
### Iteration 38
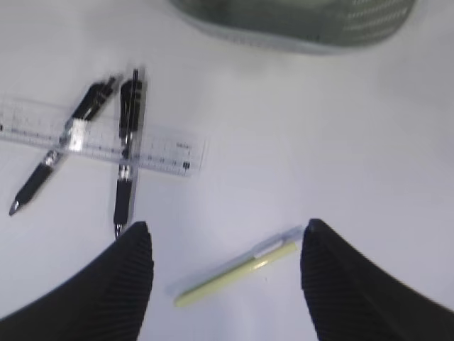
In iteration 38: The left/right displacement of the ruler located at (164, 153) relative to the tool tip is 4.6 centimeters left.

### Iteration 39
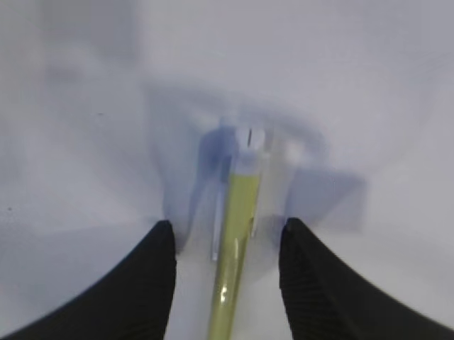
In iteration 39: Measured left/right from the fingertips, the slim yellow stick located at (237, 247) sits 0.4 centimeters right.

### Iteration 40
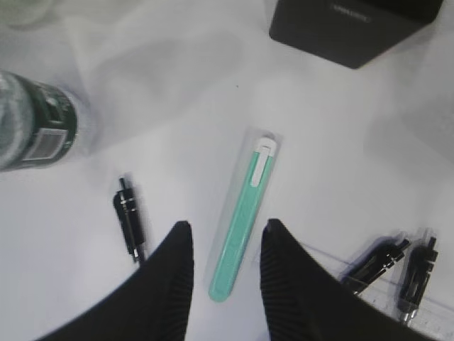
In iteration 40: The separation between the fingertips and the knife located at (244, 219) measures 13.8 centimeters.
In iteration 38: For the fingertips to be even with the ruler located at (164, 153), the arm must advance 15.7 centimeters.
